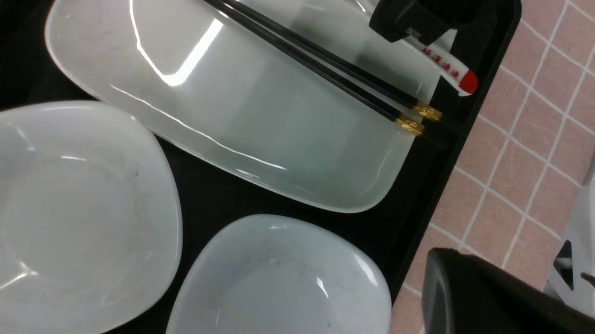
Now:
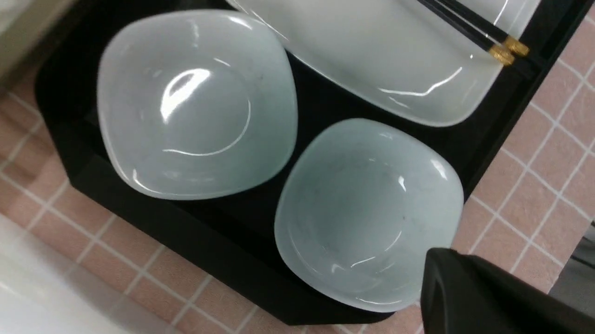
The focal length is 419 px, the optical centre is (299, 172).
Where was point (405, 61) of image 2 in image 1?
[311, 139]
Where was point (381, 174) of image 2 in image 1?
[295, 273]
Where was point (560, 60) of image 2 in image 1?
[481, 116]
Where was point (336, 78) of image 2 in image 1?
[229, 167]
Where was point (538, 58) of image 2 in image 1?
[453, 123]
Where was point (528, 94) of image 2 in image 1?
[449, 163]
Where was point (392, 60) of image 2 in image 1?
[295, 139]
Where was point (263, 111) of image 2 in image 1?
[141, 216]
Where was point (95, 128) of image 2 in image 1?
out of view
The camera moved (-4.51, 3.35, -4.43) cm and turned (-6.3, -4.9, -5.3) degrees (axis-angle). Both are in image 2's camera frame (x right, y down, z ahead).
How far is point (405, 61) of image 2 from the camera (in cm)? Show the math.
Same point in image 1: (311, 139)
Lens distortion: small
With the camera's turn undone = (311, 139) rotated by (6.3, 4.9, 5.3) degrees = (353, 95)
Disparity in x = 353 - 405 = -52 px
Pixels from centre = 353 - 299 = 54 px
Depth = (focal length · move right - pixels from centre · move ahead) / disparity = (419 · (-4.51) - 54 · (-4.43)) / (-52) = (-1889.69 - (-239.22)) / (-52) = -1650.47 / (-52) = 31.7 cm
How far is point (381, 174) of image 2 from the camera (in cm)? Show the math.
Same point in image 1: (295, 273)
Lens distortion: small
With the camera's turn undone = (295, 273) rotated by (6.3, 4.9, 5.3) degrees = (324, 226)
Disparity in x = 324 - 381 = -57 px
Pixels from centre = 324 - 299 = 25 px
Depth = (focal length · move right - pixels from centre · move ahead) / disparity = (419 · (-4.51) - 25 · (-4.43)) / (-57) = (-1889.69 - (-110.75)) / (-57) = -1778.94 / (-57) = 31.2 cm
